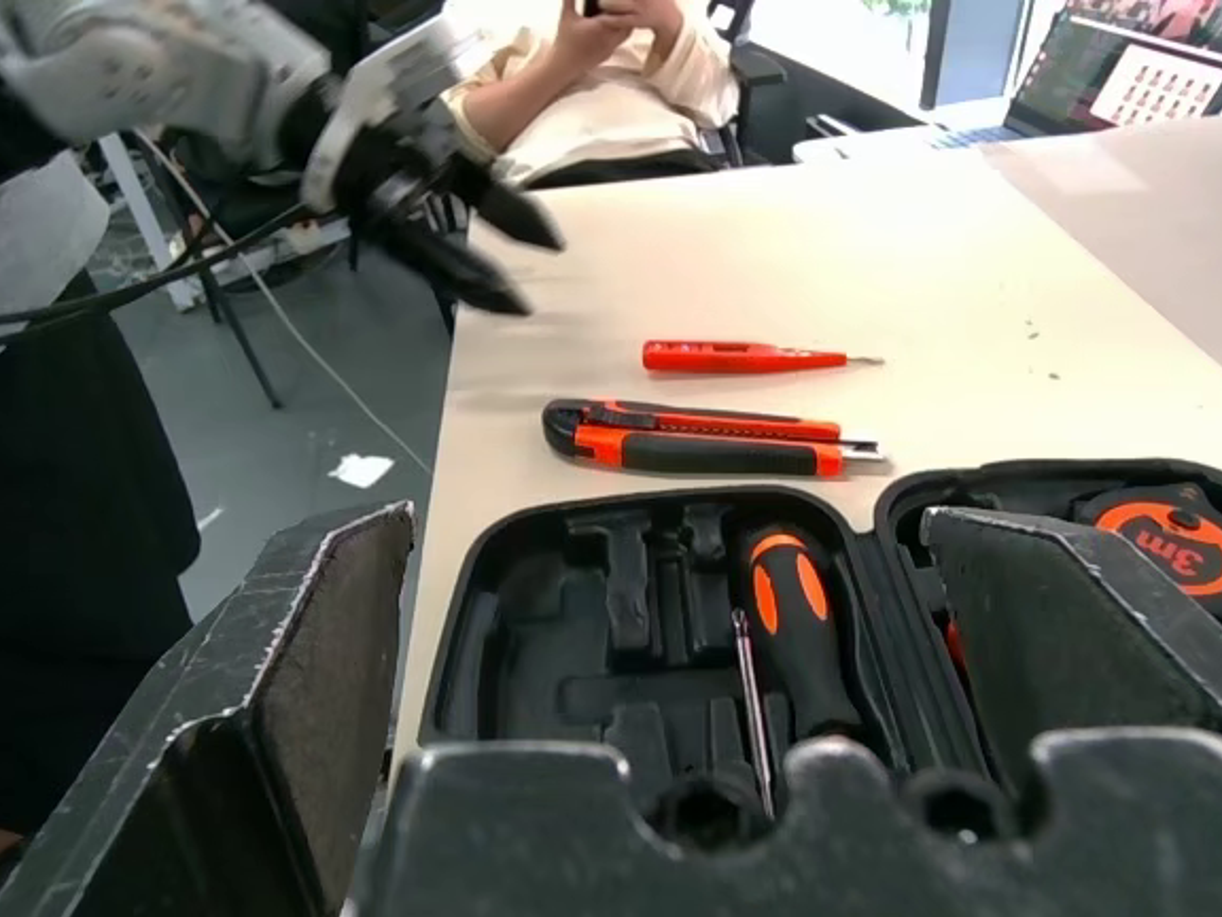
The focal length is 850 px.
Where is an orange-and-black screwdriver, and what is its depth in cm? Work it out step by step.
Pixel: (783, 595)
Edges: (754, 645), (835, 625)
Apparent size = sqrt((835 - 754)**2 + (645 - 625)**2) = 83 px
Real size ~ 2.6 cm
Depth = focal length * real size / apparent size = 850 * 2.6 / 83 = 26.6 cm
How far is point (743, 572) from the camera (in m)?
0.303
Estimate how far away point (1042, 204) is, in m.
0.570
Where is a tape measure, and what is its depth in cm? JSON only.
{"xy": [1174, 525], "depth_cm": 28.6}
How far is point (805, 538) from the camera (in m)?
0.311
